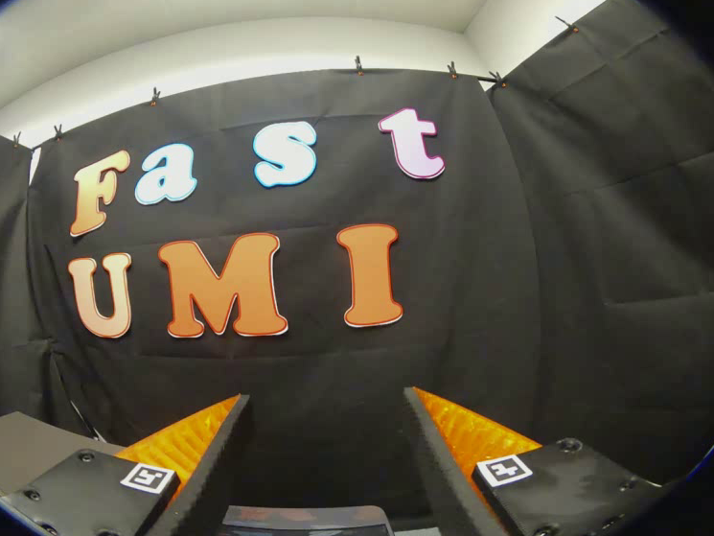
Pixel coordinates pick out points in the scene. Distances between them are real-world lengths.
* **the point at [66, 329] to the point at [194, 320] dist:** 656 millimeters
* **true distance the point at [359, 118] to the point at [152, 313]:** 987 millimeters
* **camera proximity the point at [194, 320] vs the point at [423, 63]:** The point at [194, 320]
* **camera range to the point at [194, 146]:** 895 millimeters
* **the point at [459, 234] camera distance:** 905 millimeters
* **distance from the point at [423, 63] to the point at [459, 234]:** 922 millimeters
